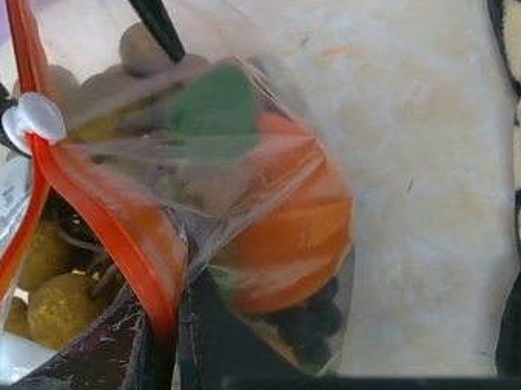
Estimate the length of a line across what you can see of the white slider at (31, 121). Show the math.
True span ~ 1.5 cm
Edges: (6, 134), (58, 109)
Span in the image = sqrt((58 - 6)**2 + (134 - 109)**2) = 58 px
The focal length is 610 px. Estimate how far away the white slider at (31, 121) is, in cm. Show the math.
Distance = focal length * true span / span in the image = 610 * 1.5 / 58 = 15.8 cm
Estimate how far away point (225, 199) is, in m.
0.16
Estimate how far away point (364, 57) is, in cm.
36.3
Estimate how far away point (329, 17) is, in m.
0.37
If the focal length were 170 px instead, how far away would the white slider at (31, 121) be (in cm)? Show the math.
Distance = focal length * true span / span in the image = 170 * 1.5 / 58 = 4.4 cm
